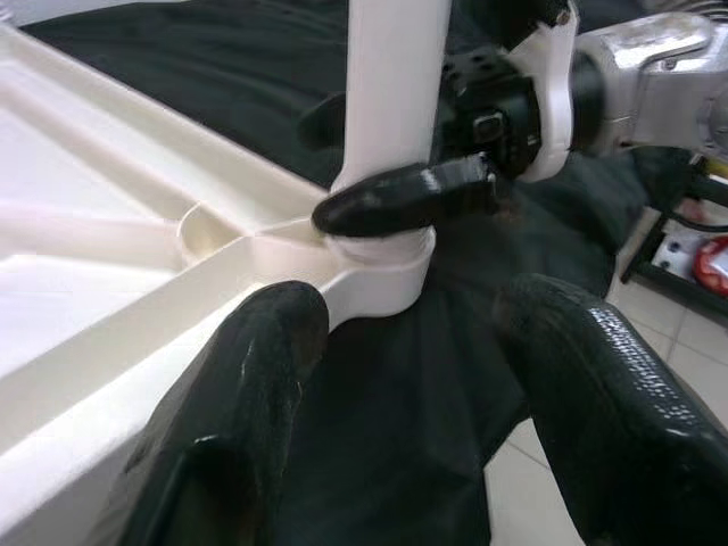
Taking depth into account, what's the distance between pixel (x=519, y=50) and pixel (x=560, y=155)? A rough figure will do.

48 mm

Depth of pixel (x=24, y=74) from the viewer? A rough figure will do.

344 mm

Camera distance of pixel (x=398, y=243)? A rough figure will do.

206 mm

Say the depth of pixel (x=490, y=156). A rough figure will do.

210 mm

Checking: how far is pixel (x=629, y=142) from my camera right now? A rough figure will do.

223 mm

